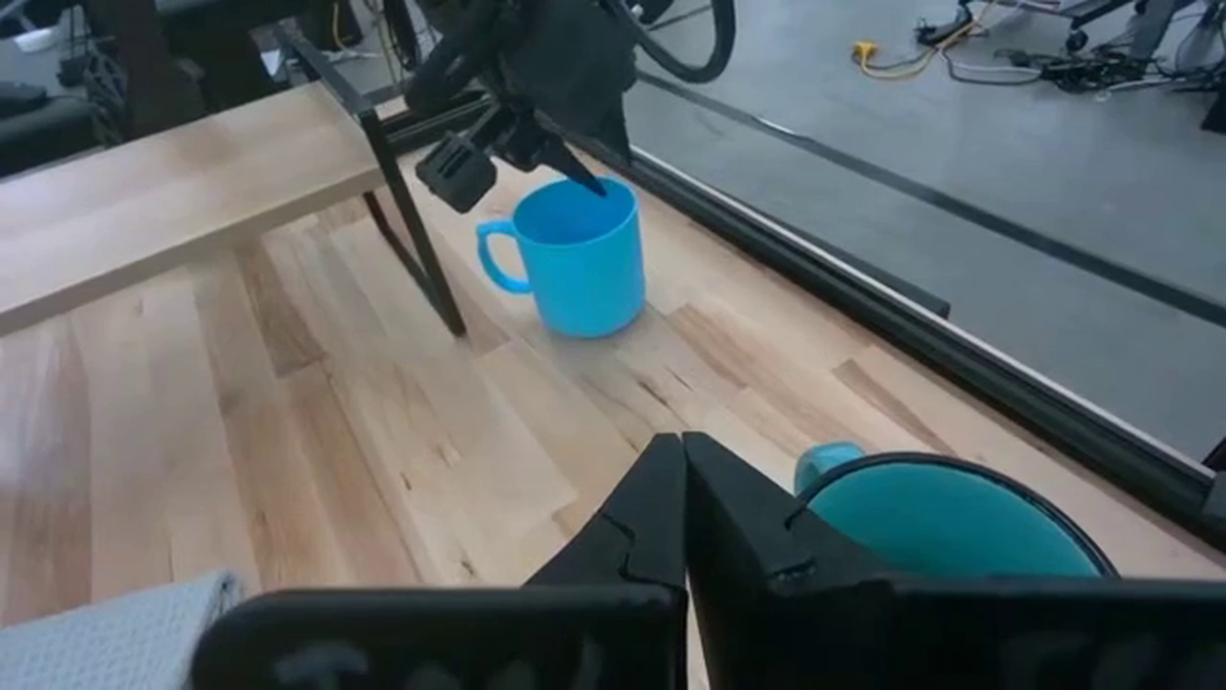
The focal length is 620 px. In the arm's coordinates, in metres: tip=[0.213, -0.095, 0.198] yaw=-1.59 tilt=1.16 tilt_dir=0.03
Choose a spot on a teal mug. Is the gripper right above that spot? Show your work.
Teal mug: pixel (933, 510)
Going straight down, the gripper lands: below the picture
Error right in the picture ~ 0.101 m
Error up in the picture ~ 0.065 m
Picture right, in the arm's axes = (cos(yaw), sin(yaw)) = (cos(-1.59), sin(-1.59)) = (-0.019, -1.000)
Picture up, in the arm's axes = (-sin(yaw), cos(yaw)) = (1.000, -0.019)
Move = error right * picture right + error up * picture up = 0.101 * (-0.019, -1.000) + 0.065 * (1.000, -0.019) = (0.063, -0.102) m
Goal = tip + move = (0.213, -0.095) + (0.063, -0.102) = (0.276, -0.197) m
Length of the move = sqrt(0.063**2 + (-0.102)**2) = 0.120 m
Lined up (within 0.02 m)? 0.120 >= 0.02, so no
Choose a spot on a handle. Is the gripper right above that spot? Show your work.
Handle: pixel (518, 286)
Going straight down, the gripper lands: below the picture
Error right in the picture ~ -0.104 m
Error up in the picture ~ 0.299 m
Picture right, in the arm's axes = (cos(yaw), sin(yaw)) = (cos(-1.59), sin(-1.59)) = (-0.019, -1.000)
Picture up, in the arm's axes = (-sin(yaw), cos(yaw)) = (1.000, -0.019)
Move = error right * picture right + error up * picture up = -0.104 * (-0.019, -1.000) + 0.299 * (1.000, -0.019) = (0.301, 0.098) m
Goal = tip + move = (0.213, -0.095) + (0.301, 0.098) = (0.514, 0.003) m
Length of the move = sqrt(0.301**2 + 0.098**2) = 0.317 m
Lined up (within 0.02 m)? 0.317 >= 0.02, so no
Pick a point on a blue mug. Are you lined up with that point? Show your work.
Blue mug: pixel (571, 229)
Going straight down, the gripper lands: below the picture
Error right in the picture ~ -0.060 m
Error up in the picture ~ 0.325 m
Picture right, in the arm's axes = (cos(yaw), sin(yaw)) = (cos(-1.59), sin(-1.59)) = (-0.019, -1.000)
Picture up, in the arm's axes = (-sin(yaw), cos(yaw)) = (1.000, -0.019)
Move = error right * picture right + error up * picture up = -0.060 * (-0.019, -1.000) + 0.325 * (1.000, -0.019) = (0.326, 0.054) m
Goal = tip + move = (0.213, -0.095) + (0.326, 0.054) = (0.539, -0.041) m
Length of the move = sqrt(0.326**2 + 0.054**2) = 0.330 m
Lined up (within 0.02 m)? 0.330 >= 0.02, so no
